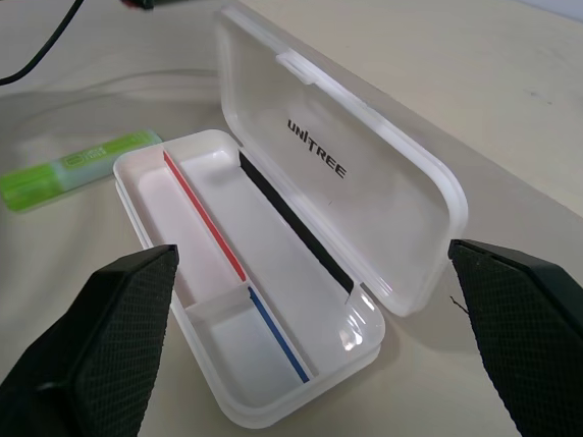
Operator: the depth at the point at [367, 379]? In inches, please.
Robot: 7in.
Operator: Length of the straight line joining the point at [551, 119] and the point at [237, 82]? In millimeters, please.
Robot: 286mm.
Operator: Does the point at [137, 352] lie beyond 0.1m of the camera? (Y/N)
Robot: N.
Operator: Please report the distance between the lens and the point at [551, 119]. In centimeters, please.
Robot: 36cm.
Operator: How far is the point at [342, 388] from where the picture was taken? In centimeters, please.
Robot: 18cm.
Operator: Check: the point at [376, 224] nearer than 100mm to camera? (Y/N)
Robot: N.
